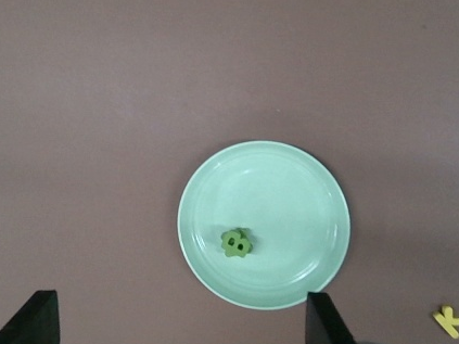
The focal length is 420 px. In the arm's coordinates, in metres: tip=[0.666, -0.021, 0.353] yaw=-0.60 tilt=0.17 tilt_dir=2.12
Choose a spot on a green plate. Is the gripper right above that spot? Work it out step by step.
Green plate: at (266, 189)
Where the gripper would land: (245, 201)
Offset right in the picture ~ 0.025 m
Offset up in the picture ~ 0.015 m
Picture right, in the arm's axes = (cos(yaw), sin(yaw)) = (cos(-0.60), sin(-0.60)) = (0.825, -0.565)
Picture up, in the arm's axes = (-sin(yaw), cos(yaw)) = (0.565, 0.825)
Move = offset right * picture right + offset up * picture up = 0.025 * (0.825, -0.565) + 0.015 * (0.565, 0.825) = (0.029, -0.002) m
Goal = tip + move = (0.666, -0.021) + (0.029, -0.002) = (0.695, -0.023) m
Length of the move = sqrt(0.029**2 + (-0.002)**2) = 0.029 m
Lined up (within 0.02 m)? 0.029 >= 0.02, so no
